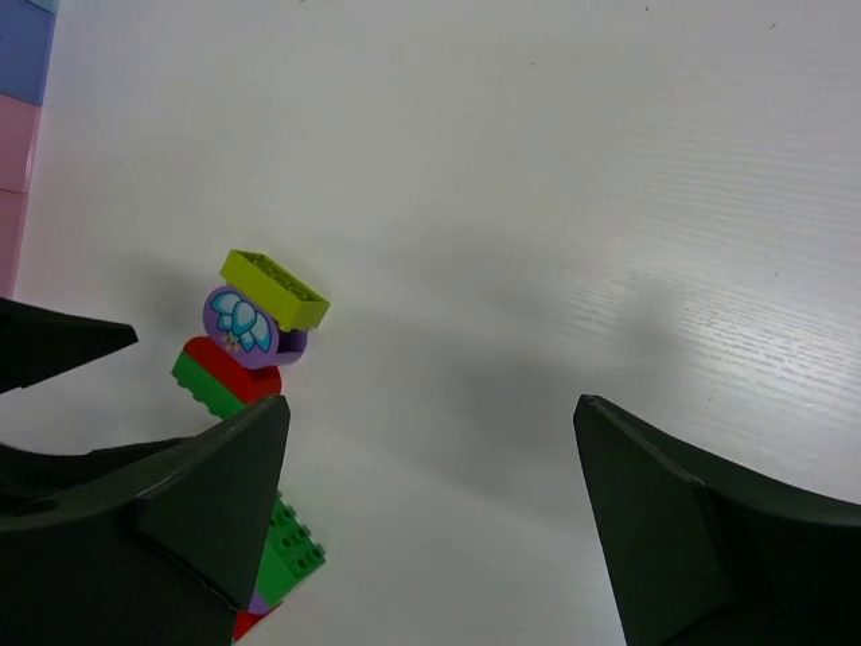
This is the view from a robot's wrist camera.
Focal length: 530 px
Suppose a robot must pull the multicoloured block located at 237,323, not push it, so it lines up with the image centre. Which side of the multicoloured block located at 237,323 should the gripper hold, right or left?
Right.
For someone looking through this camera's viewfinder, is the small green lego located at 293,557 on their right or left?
Left.
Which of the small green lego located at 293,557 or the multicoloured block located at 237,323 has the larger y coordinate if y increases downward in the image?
The small green lego.
